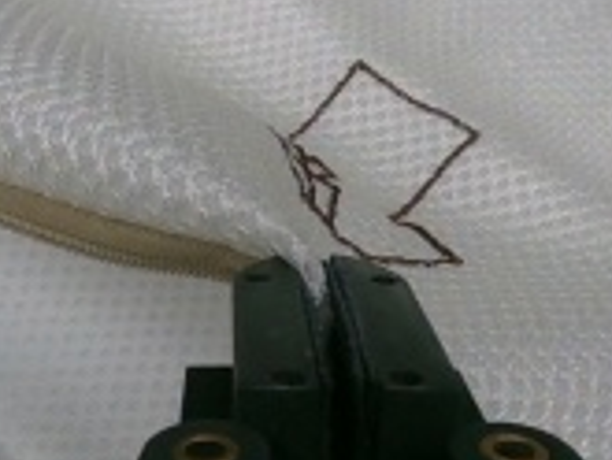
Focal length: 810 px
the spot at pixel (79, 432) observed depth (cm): 16.1
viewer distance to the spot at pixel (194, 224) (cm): 14.6
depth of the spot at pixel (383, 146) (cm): 20.8
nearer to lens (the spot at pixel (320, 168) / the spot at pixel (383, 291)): spot at pixel (383, 291)
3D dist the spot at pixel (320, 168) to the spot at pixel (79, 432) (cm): 8.6
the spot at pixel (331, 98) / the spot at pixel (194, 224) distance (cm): 7.9
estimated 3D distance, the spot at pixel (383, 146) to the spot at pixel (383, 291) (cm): 10.9
